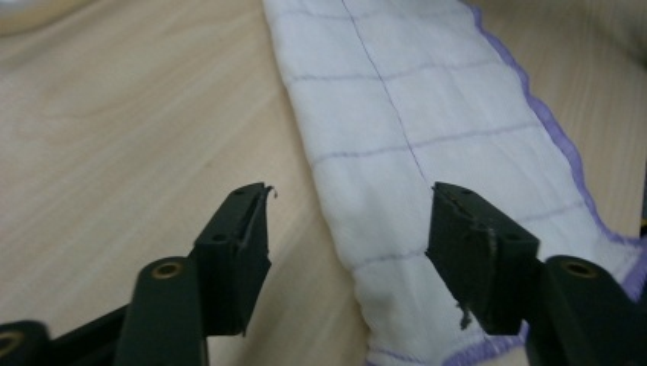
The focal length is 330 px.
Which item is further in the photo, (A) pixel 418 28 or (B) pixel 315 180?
(A) pixel 418 28

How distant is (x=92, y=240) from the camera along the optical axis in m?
0.120

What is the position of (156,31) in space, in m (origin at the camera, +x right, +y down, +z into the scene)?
(-0.087, -0.080, 0.173)

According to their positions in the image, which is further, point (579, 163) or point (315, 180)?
point (579, 163)

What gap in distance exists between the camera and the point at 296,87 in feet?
0.555

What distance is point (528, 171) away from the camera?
17.0 centimetres

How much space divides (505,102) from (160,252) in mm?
195

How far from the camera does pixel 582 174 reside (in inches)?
6.92

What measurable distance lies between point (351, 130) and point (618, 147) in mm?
161

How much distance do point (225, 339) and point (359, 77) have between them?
5.57 inches

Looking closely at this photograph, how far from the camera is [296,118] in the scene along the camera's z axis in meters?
0.162

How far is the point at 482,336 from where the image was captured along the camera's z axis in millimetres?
127

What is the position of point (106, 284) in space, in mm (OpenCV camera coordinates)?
(-75, 36, 114)

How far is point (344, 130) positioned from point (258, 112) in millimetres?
42

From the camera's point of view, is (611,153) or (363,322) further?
(611,153)

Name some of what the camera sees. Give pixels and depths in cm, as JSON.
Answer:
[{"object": "cloth", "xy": [426, 115], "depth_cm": 17.6}]

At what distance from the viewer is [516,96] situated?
19.6 centimetres

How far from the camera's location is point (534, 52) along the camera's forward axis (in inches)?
8.68
